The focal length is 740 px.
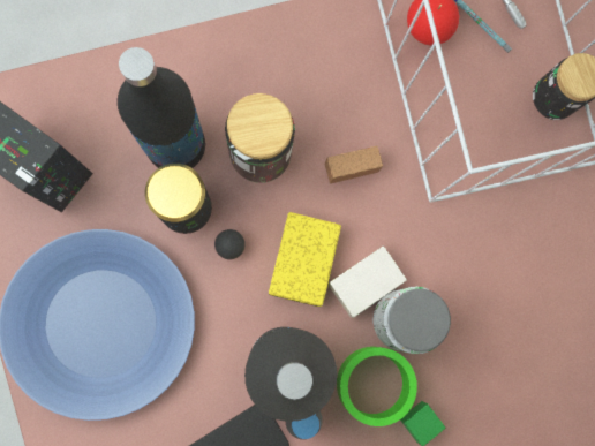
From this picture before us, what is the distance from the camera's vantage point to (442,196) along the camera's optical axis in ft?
3.184

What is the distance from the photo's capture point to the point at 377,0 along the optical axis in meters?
1.004

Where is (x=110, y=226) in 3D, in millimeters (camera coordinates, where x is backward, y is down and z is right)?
(-951, 5, -234)

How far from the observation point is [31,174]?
2.622 ft

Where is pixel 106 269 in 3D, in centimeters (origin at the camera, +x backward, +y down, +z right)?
(-93.9, 5.7, -23.5)

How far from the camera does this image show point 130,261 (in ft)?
3.069

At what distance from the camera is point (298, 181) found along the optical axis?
969 millimetres

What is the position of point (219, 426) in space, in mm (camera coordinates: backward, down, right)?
(-917, 251, -95)

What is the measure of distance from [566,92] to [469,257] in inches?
9.52

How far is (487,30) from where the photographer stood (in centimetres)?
100.3

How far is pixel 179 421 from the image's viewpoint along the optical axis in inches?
36.34

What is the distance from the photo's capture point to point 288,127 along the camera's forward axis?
83.0cm

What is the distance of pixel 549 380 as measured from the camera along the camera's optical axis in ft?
3.118

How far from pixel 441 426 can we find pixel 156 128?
1.606 ft

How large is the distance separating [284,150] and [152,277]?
0.785ft
